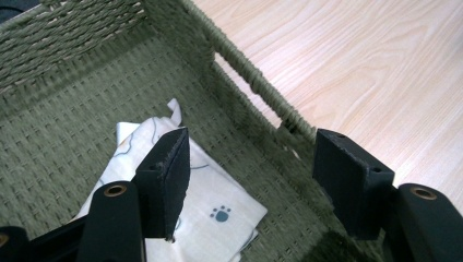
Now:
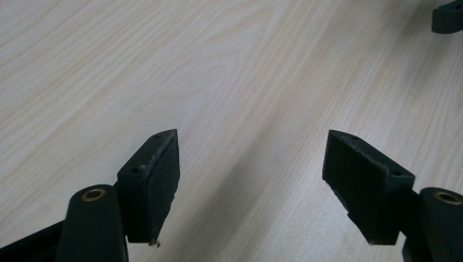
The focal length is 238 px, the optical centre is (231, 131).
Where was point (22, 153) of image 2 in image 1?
[298, 80]
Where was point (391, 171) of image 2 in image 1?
on the gripper
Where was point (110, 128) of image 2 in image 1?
[339, 76]
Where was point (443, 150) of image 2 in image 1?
out of view
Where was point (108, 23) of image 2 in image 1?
[332, 21]
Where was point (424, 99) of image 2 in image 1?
out of view
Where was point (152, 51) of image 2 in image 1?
[356, 41]
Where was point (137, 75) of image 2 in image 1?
[349, 52]
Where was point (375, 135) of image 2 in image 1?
out of view
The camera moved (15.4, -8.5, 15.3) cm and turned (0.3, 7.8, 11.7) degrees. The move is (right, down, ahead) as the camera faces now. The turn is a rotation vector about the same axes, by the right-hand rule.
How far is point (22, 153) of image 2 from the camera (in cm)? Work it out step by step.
Match in image 1: (298, 80)
Lens distortion: small
Without the rotation = (298, 80) rotated by (-0.3, -7.8, -11.7) degrees = (253, 74)
Shift in x = 253 - 22 = 231 px
Pixels from centre = 253 - 231 = 22 px
Depth = (focal length * move right - pixels from centre * move ahead) / shift = (238 * 15.4 - 22 * 15.3) / 231 = (3665.2 - 336.6) / 231 = 3328.6 / 231 = 14.4 cm
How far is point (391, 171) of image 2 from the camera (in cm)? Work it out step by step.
Match in image 1: it moves with the camera, so can't triangulate
Depth by eye: about 6.8 cm
